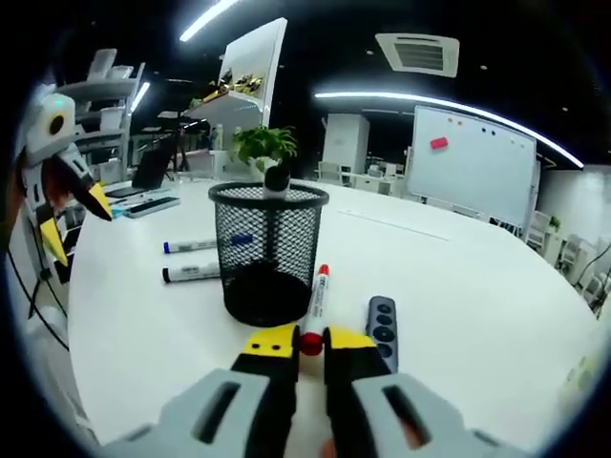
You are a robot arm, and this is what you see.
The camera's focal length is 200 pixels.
Q: What's the range from the camera to the spot at pixel x=190, y=313?
A: Roughly 0.134 m
Q: So which is further, the spot at pixel x=272, y=59 or the spot at pixel x=354, y=260?
A: The spot at pixel x=272, y=59
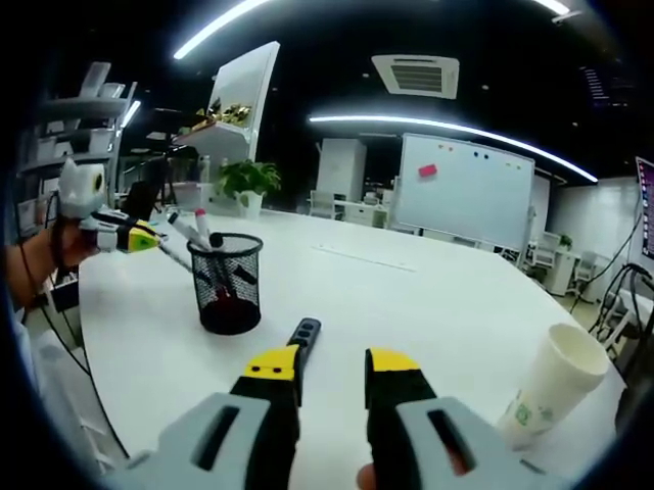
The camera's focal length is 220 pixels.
Q: What's the range from the camera to the spot at pixel x=494, y=178?
A: Roughly 0.976 m
Q: So which is further, the spot at pixel x=341, y=397 or the spot at pixel x=301, y=109?
A: The spot at pixel x=301, y=109
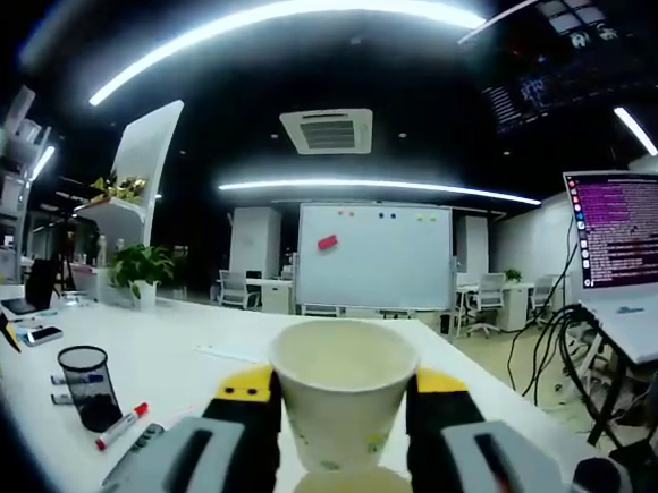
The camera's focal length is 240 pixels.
Q: What's the range from the camera to the spot at pixel x=272, y=319?
A: Roughly 1.018 m
Q: So which is further, the spot at pixel x=200, y=391 or the spot at pixel x=354, y=291?
A: The spot at pixel x=354, y=291
